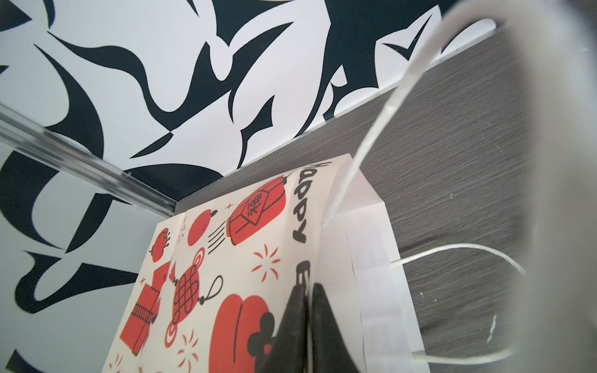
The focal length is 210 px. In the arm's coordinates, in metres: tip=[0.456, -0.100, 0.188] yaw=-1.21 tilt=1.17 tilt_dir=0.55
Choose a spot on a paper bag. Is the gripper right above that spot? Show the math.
Paper bag: pixel (247, 249)
Spot straight below the gripper: (370, 329)
Gap right in the picture ≈ -0.049 m
Gap up in the picture ≈ 0.034 m
Picture right, in the arm's axes = (cos(yaw), sin(yaw)) = (cos(-1.21), sin(-1.21)) = (0.353, -0.936)
Picture up, in the arm's axes = (-sin(yaw), cos(yaw)) = (0.936, 0.353)
Move = gap right · picture right + gap up · picture up = -0.049 · (0.353, -0.936) + 0.034 · (0.936, 0.353) = (0.015, 0.058) m
Goal = tip + move = (0.456, -0.100) + (0.015, 0.058) = (0.471, -0.042) m
Length of the move = √(0.015² + 0.058²) = 0.060 m
Lined up (within 0.02 m)? 0.060 ≥ 0.02, so no
